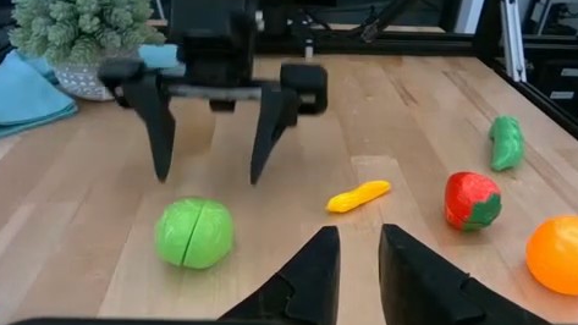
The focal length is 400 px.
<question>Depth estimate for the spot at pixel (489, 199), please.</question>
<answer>~29 centimeters</answer>
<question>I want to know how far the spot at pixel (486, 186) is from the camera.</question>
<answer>~29 centimeters</answer>
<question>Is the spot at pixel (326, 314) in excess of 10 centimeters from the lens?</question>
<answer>no</answer>
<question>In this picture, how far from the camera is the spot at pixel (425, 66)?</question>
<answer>~62 centimeters</answer>
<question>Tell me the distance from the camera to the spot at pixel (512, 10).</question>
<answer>~60 centimeters</answer>
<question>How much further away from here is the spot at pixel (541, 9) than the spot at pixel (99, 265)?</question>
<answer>~269 centimeters</answer>
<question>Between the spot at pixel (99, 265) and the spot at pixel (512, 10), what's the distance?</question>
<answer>~66 centimeters</answer>
